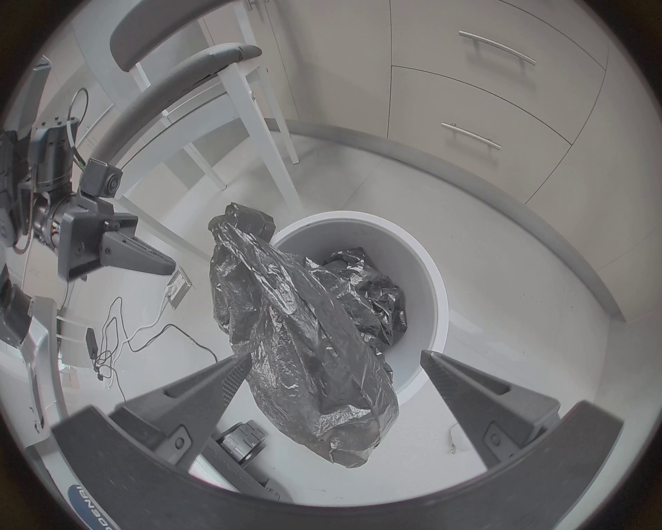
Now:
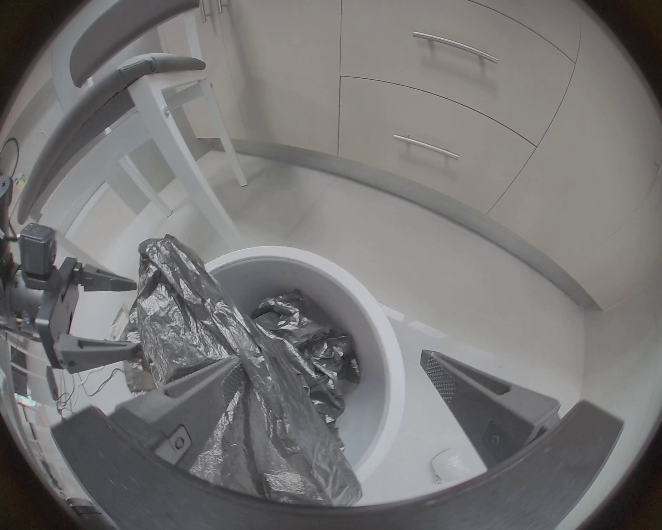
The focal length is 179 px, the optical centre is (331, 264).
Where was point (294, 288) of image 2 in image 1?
[359, 246]
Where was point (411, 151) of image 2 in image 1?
[457, 139]
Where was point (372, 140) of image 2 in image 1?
[421, 126]
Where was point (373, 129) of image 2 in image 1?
[422, 116]
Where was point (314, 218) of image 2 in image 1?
[364, 195]
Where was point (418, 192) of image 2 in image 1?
[461, 177]
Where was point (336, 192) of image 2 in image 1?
[384, 172]
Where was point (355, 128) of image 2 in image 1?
[406, 114]
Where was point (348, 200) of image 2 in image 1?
[395, 180]
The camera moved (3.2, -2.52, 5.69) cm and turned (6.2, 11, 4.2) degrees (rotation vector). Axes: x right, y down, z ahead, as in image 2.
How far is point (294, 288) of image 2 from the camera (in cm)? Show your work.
Same point in image 1: (359, 246)
Lens distortion: small
Without the rotation = (359, 246) rotated by (-6.2, -11, -4.2) degrees = (324, 265)
Shift in x = 324 - 294 = 30 px
Pixels from centre = 324 - 331 = -7 px
Depth = (focal length * move right - pixels from centre * move ahead) / shift = (179 * 3.2 - (-7) * 5.69) / 30 = (572.8 - (-39.83)) / 30 = 612.63 / 30 = 20.4 cm
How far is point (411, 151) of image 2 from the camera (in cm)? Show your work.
Same point in image 1: (457, 139)
Lens distortion: too large to triangulate
Depth by eye: about 36.6 cm
